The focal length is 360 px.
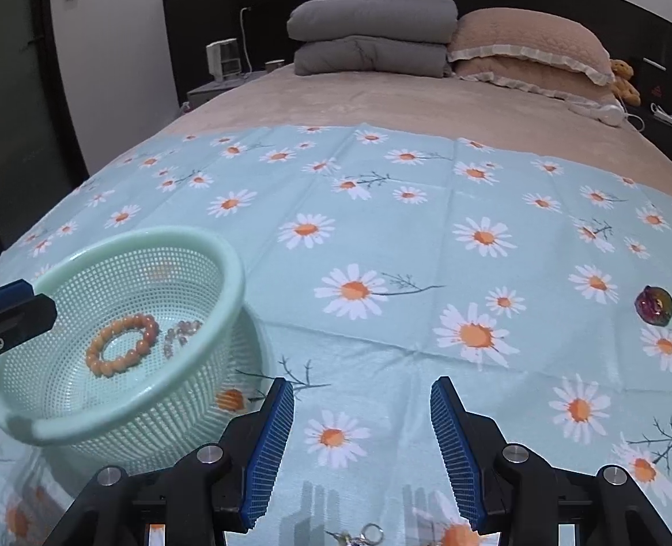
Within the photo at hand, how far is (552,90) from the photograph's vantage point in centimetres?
101.4

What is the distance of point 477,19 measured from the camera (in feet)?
3.413

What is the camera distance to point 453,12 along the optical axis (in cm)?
99.3

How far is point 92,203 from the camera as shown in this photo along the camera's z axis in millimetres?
485

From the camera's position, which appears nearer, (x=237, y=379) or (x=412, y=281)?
(x=237, y=379)

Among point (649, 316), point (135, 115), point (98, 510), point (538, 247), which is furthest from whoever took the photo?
point (135, 115)

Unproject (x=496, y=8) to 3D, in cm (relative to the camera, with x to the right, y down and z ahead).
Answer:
(63.1, -111.4, 104.8)

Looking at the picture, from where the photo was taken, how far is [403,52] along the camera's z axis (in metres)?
1.104

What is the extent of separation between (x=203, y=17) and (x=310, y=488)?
2.250 meters

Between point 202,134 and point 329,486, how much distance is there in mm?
741

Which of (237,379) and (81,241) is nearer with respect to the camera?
(237,379)

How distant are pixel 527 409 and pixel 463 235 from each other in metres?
0.193

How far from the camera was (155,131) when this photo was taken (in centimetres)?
185.1

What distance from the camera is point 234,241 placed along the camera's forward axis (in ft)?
1.164

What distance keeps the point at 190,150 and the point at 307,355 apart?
0.546m

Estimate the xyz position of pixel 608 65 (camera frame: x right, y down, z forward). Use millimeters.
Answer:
(1003, -819, 863)

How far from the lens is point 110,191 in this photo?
1.681 feet
